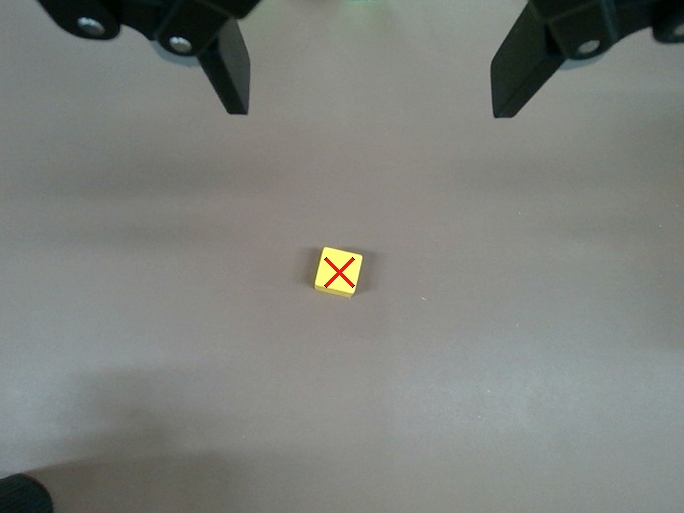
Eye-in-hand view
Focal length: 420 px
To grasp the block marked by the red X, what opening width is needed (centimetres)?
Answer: 5.1 centimeters
